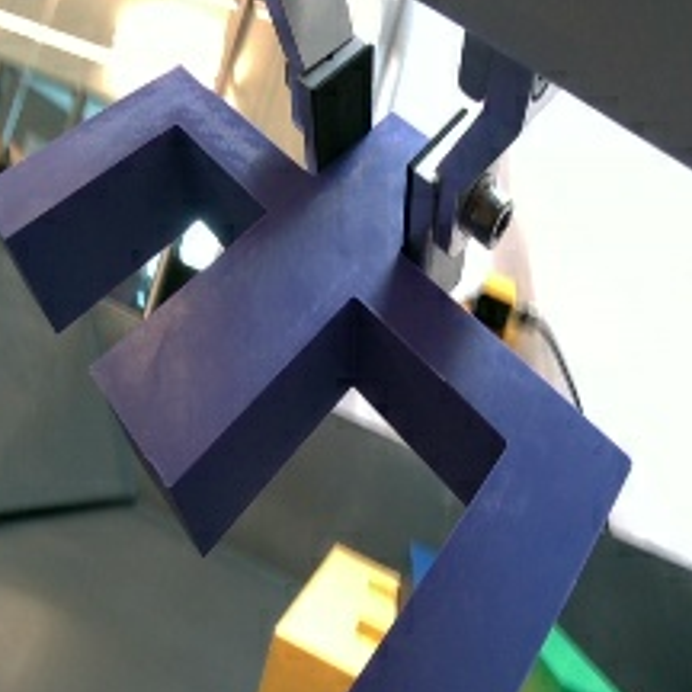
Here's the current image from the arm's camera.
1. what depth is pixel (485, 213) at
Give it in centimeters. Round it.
16 centimeters
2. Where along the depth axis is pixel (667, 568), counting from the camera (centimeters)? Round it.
50 centimeters
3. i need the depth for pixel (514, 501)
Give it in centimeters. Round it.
13 centimeters
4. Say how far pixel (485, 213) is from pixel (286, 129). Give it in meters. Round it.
2.71 meters
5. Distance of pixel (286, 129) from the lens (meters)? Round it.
2.71 meters
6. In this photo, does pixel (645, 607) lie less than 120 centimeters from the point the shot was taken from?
yes
